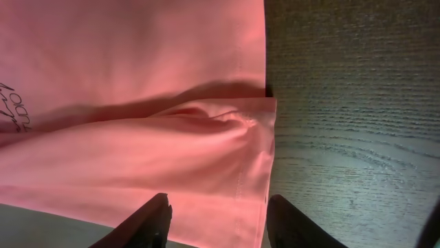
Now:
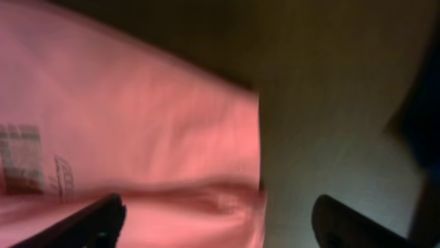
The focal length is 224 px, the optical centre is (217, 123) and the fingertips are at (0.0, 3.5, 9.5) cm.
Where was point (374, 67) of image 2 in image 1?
out of view
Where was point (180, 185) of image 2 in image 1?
[156, 103]
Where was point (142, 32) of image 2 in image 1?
out of view
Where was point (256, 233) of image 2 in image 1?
[263, 154]
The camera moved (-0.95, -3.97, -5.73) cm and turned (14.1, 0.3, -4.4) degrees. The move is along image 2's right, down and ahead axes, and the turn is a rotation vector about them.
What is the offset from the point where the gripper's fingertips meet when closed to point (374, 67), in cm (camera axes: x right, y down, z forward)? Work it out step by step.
Match in image 1: out of view, so can't triangulate
Depth ~ 17.0 cm
Right of the camera = (x - centre x) * depth / focal length = (374 - 217) * 17.0 / 224 = 11.9 cm
Down from the camera = (y - centre y) * depth / focal length = (67 - 123) * 17.0 / 224 = -4.2 cm
From the fingertips = (right, down, depth) - fingertips = (11.9, -4.2, 17.0) - (0.0, 3.5, 9.5) = (11.9, -7.7, 7.5) cm
Is that point where the fingertips would close? no
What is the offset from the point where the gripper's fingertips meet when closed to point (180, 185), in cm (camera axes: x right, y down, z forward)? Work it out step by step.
Match in image 1: (156, 103)
Lens distortion: small
Without the rotation = (156, 103) rotated by (-14.1, -0.3, 4.4) degrees = (154, 154)
Parallax in y = 154 - 185 = -31 px
Pixels from centre = 154 - 123 = 31 px
Depth = (focal length * move down - pixels from centre * move ahead) / parallax = (224 * (-3.97) - 31 * (-5.73)) / (-31) = (-889.28 - (-177.63)) / (-31) = -711.65 / (-31) = 23.0 cm
Right of the camera = (x - centre x) * depth / focal length = (180 - 217) * 23.0 / 224 = -3.8 cm
Down from the camera = (y - centre y) * depth / focal length = (185 - 123) * 23.0 / 224 = 6.4 cm
From the fingertips = (right, down, depth) - fingertips = (-3.8, 6.4, 23.0) - (0.0, 3.5, 9.5) = (-3.8, 2.9, 13.5) cm
Is that point where the fingertips would close? no
